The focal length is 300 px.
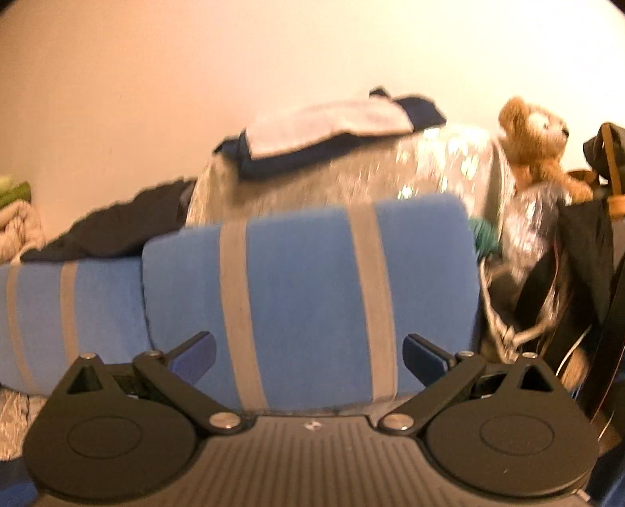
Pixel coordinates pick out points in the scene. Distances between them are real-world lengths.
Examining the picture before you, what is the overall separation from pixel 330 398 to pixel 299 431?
17.01 inches

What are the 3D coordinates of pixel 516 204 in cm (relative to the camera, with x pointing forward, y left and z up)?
(44.7, -37.6, 9.6)

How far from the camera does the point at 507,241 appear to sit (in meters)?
0.426

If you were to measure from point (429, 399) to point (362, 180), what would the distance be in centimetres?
50.3

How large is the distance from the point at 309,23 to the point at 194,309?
0.735 meters

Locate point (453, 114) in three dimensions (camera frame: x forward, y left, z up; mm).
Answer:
(685, -387, 387)

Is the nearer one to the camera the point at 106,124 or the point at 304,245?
the point at 304,245

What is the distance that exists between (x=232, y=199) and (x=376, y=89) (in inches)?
17.61

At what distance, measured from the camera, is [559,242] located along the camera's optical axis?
358 millimetres

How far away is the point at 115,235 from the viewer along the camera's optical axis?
49.3 cm

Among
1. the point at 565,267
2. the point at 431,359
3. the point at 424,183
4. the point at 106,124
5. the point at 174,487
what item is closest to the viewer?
the point at 174,487

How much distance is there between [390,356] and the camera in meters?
0.427

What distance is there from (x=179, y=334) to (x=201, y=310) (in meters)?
0.059

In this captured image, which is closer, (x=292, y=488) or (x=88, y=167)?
(x=292, y=488)

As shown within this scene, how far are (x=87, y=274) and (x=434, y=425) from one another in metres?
0.606

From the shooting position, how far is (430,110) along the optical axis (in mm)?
504

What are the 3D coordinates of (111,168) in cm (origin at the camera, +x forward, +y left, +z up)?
(67.8, 57.1, 25.0)

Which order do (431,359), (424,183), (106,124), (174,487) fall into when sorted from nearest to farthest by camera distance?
(174,487) → (431,359) → (424,183) → (106,124)

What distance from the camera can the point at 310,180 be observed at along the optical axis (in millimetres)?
525

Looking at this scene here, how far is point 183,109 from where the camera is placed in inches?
25.66

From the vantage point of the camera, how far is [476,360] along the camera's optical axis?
7.7 centimetres

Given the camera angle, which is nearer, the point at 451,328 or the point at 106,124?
the point at 451,328

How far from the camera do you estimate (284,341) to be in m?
0.428
